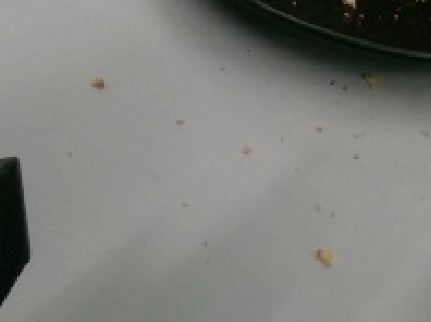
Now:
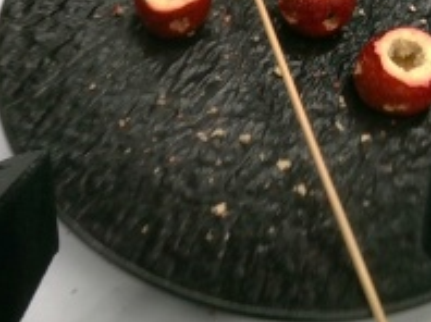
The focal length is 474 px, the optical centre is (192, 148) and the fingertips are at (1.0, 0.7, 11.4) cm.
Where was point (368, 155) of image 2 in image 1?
out of view
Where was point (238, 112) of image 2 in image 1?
out of view
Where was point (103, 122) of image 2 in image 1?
out of view
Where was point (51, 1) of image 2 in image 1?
out of view
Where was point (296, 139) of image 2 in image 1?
out of view
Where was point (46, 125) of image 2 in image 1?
out of view
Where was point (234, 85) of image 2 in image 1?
out of view
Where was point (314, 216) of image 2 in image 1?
[429, 14]
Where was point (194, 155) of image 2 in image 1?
out of view
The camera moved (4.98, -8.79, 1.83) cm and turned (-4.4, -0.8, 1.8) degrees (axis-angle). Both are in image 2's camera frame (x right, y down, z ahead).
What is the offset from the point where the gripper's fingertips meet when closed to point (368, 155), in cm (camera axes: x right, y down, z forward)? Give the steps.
Match in image 1: out of view, so can't triangulate
Depth by eye ≈ 16.5 cm
Right of the camera = (x - centre x) * depth / focal length = (368 - 192) * 16.5 / 474 = 6.1 cm
Down from the camera = (y - centre y) * depth / focal length = (155 - 148) * 16.5 / 474 = 0.2 cm
Offset = (right, down, depth) - fingertips = (6.1, 0.2, 16.5) - (1.0, 0.7, 11.4) = (5.1, -0.5, 5.1) cm
Between the fingers? no
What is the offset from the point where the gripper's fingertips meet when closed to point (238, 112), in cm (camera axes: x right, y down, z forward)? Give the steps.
Match in image 1: out of view, so can't triangulate
Depth by eye ≈ 17.2 cm
Right of the camera = (x - centre x) * depth / focal length = (238 - 192) * 17.2 / 474 = 1.7 cm
Down from the camera = (y - centre y) * depth / focal length = (112 - 148) * 17.2 / 474 = -1.3 cm
Offset = (right, down, depth) - fingertips = (1.7, -1.3, 17.2) - (1.0, 0.7, 11.4) = (0.7, -2.0, 5.8) cm
Between the fingers? no
